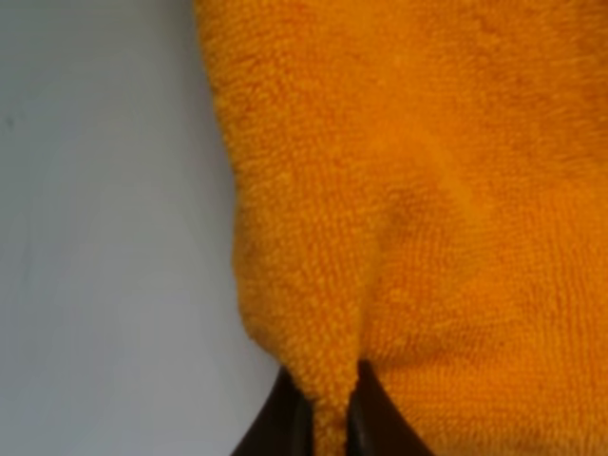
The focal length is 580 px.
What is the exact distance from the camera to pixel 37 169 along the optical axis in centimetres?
14.4

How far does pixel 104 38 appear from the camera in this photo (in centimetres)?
13.5

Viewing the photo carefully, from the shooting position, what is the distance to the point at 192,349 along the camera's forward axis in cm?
15.0

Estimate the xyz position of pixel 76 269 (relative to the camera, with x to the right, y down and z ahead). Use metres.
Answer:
(-0.058, 0.010, 0.148)

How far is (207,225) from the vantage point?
0.14m

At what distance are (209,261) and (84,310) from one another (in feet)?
0.12

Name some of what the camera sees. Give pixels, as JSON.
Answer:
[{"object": "towel", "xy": [427, 190]}]

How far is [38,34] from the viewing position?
0.449ft

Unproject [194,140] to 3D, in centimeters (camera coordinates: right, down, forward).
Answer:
(-2.7, -2.1, 13.8)

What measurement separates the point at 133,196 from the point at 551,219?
98 millimetres

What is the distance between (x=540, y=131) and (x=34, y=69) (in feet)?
0.39

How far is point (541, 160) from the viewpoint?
0.13 meters

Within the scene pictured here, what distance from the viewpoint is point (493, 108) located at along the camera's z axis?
128mm

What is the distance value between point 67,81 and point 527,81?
0.345ft

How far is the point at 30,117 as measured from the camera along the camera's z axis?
0.14m
